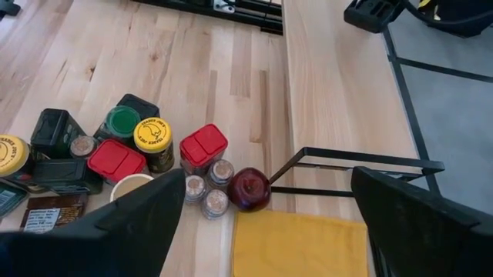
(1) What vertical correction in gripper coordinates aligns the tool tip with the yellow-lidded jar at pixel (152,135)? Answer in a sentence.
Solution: It's 5.8 cm down in the gripper's frame.
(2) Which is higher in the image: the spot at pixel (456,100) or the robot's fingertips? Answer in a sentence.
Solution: The spot at pixel (456,100) is higher in the image.
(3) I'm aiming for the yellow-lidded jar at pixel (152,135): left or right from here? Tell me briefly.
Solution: The yellow-lidded jar at pixel (152,135)? left.
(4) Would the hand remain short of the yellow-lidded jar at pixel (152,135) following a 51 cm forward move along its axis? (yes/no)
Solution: No.
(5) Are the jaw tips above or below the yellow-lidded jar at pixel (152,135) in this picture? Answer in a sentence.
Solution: In the picture, the jaw tips are below the yellow-lidded jar at pixel (152,135).
